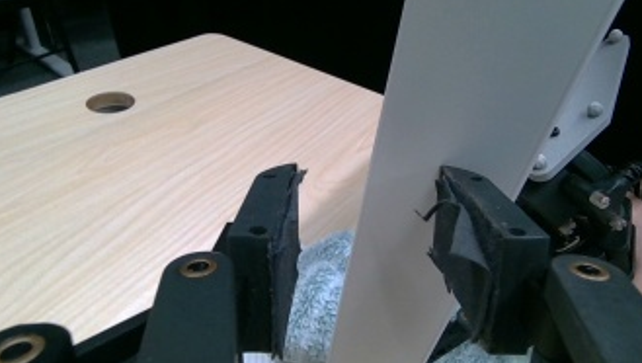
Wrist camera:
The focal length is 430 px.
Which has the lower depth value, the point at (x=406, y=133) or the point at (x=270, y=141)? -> point at (x=406, y=133)
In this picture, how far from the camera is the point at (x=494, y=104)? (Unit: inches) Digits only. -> 4.2
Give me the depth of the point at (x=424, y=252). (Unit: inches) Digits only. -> 5.5
